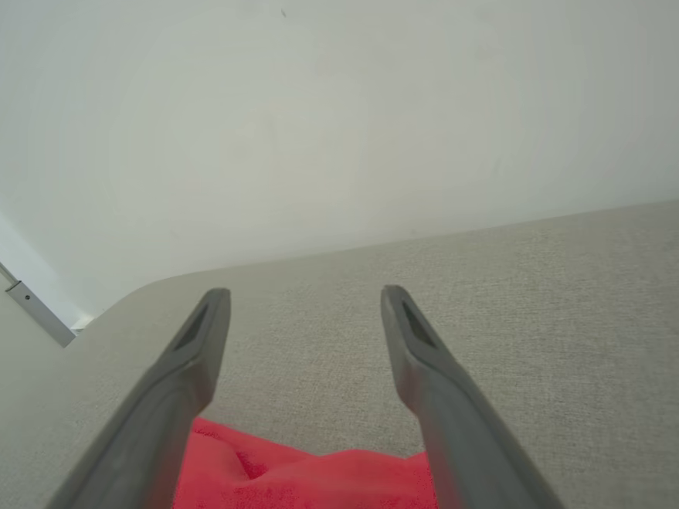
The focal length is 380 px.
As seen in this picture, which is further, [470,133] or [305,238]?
[305,238]

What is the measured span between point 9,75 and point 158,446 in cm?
89.3

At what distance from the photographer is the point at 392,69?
18.22 inches

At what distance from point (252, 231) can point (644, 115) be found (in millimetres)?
537

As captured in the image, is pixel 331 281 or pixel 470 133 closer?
pixel 331 281

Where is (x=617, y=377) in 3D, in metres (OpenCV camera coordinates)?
(0.134, 0.059, 0.181)

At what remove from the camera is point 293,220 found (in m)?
0.617

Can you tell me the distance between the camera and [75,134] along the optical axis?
2.243ft

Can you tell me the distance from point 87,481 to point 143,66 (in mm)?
656

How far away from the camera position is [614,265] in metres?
0.252

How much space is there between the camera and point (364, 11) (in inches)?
17.42

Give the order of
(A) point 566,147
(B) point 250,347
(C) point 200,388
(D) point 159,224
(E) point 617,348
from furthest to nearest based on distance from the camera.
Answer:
(D) point 159,224 → (A) point 566,147 → (B) point 250,347 → (E) point 617,348 → (C) point 200,388

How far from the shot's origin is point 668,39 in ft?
1.209

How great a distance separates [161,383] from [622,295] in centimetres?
25.3

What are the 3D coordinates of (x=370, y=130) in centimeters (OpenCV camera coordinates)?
(3.9, -15.8, 50.6)

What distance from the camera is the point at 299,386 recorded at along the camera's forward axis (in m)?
0.262

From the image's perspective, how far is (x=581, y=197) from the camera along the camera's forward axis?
460 millimetres

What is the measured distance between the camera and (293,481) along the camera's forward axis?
15.7 cm

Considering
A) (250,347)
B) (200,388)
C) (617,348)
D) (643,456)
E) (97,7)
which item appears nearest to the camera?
(200,388)

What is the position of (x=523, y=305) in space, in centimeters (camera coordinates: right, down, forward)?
(11.9, 3.3, 25.0)

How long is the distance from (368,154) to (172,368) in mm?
478

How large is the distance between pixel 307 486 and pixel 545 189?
444 millimetres

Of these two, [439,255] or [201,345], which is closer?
[201,345]
